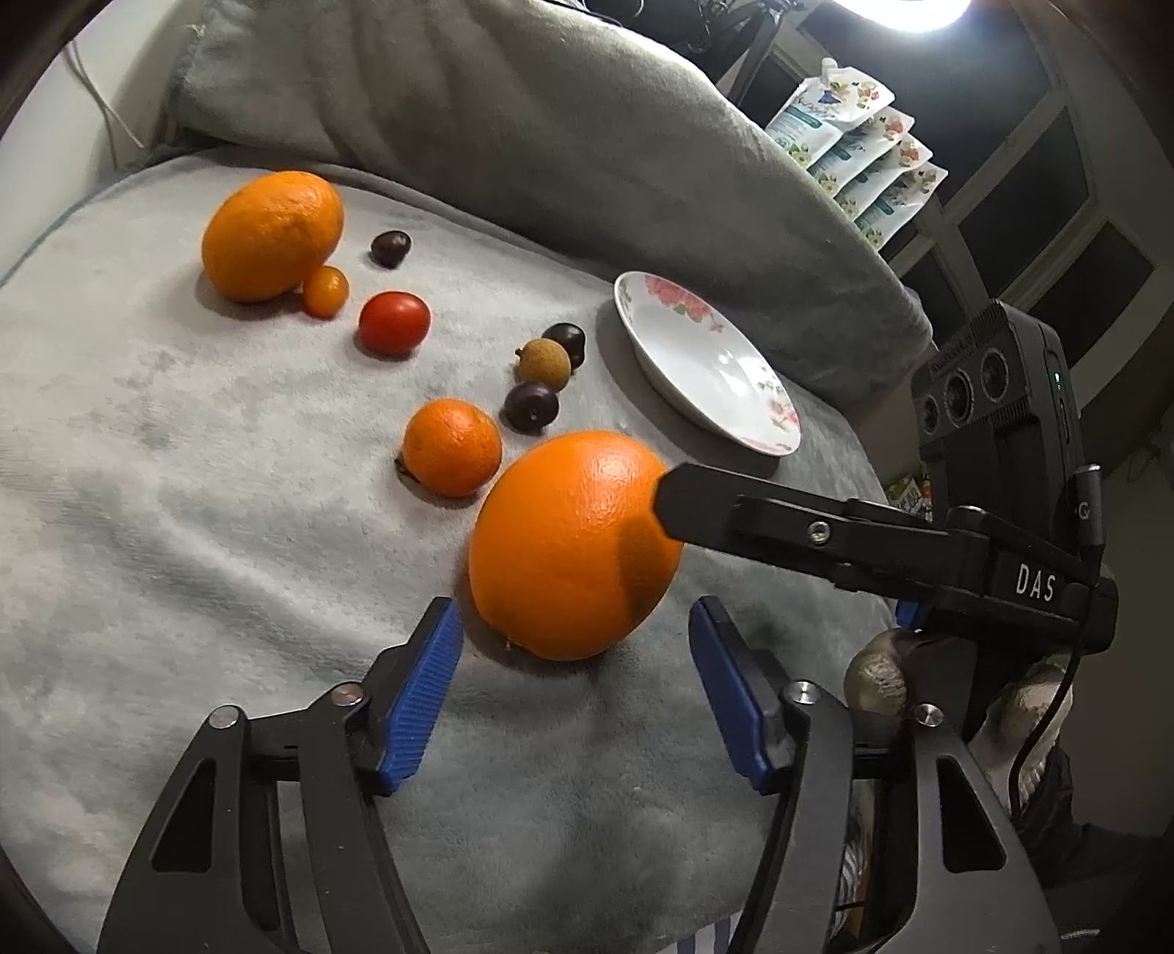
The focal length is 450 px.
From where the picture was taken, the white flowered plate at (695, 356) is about 35 centimeters away.
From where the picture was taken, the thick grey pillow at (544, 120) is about 24 centimeters away.
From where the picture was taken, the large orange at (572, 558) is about 12 centimeters away.
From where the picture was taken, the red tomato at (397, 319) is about 18 centimeters away.
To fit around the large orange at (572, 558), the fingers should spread 6 centimeters.
